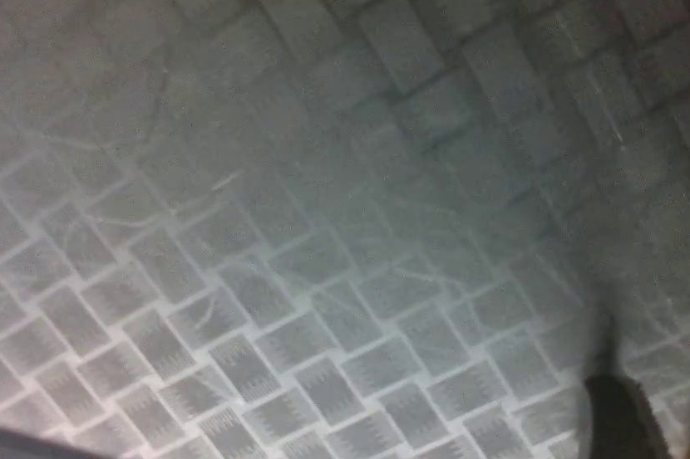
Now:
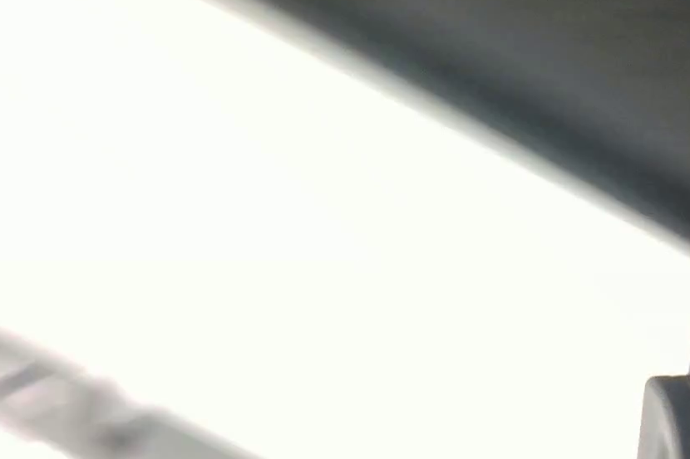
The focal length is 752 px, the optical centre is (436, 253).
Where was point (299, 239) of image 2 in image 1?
out of view
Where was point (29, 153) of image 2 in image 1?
out of view
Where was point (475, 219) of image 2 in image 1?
out of view
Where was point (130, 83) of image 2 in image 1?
out of view
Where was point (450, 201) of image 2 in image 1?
out of view
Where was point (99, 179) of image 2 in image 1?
out of view
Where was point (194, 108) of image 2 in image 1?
out of view
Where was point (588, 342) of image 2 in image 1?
out of view
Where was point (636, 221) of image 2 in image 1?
out of view
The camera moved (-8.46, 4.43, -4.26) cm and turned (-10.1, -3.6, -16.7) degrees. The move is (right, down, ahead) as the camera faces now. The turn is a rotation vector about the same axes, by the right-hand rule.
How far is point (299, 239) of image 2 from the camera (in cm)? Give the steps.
Match in image 1: out of view, so can't triangulate
Depth ≈ 24.9 cm
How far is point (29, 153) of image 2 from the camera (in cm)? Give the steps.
Match in image 1: out of view, so can't triangulate
Depth ≈ 26.8 cm
